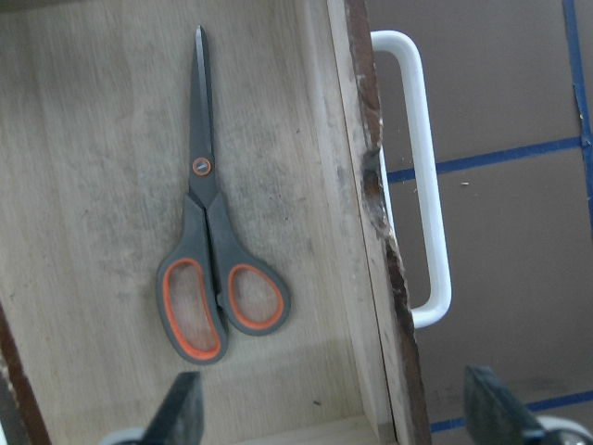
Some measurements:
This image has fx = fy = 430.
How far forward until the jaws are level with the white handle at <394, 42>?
~86 mm

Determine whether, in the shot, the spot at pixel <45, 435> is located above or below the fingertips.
below

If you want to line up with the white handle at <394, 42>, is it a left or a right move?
right

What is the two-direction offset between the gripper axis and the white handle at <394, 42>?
right 39 mm and up 145 mm

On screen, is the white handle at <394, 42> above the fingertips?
yes

